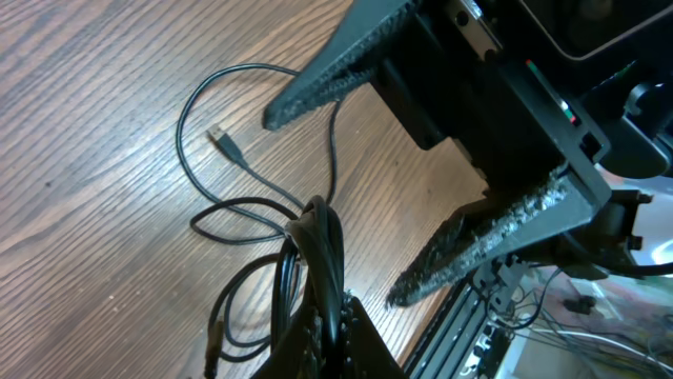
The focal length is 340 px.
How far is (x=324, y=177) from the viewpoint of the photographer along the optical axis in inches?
14.65

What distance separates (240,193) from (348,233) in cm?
12.4

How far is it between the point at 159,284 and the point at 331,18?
0.333 metres

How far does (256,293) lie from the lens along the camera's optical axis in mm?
331

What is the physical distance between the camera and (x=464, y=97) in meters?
0.148

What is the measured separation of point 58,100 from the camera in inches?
10.99

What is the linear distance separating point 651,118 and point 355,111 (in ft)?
0.889

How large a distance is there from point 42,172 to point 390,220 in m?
0.329

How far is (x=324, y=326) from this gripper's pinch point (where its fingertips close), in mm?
20

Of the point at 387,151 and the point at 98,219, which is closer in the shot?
the point at 98,219

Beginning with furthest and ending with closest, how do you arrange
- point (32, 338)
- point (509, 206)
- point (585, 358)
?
1. point (585, 358)
2. point (32, 338)
3. point (509, 206)

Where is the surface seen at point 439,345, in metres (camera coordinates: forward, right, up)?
(0.393, 0.117, -0.180)

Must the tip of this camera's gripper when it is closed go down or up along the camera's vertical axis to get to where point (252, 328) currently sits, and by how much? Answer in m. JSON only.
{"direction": "down", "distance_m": 0.099}

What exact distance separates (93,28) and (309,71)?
279mm

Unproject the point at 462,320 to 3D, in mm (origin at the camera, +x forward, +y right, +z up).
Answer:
(411, 150, -157)

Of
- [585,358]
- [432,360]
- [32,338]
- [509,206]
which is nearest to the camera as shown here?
[509,206]

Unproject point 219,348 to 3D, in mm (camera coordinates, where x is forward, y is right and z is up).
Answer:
(308, -108, -144)

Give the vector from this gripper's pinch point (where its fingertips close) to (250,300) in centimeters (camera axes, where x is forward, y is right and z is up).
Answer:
(23.3, -8.3, -7.2)

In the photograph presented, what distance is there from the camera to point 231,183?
331 millimetres

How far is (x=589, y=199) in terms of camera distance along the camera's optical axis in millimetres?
123

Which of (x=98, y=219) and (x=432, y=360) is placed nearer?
(x=98, y=219)

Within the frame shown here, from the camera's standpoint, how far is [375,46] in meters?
0.142

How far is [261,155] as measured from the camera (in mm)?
346

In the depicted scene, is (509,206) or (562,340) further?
(562,340)

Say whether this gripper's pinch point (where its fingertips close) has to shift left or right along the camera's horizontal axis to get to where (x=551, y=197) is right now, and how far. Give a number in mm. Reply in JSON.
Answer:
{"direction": "right", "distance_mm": 78}

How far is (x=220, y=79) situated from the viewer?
0.336 meters
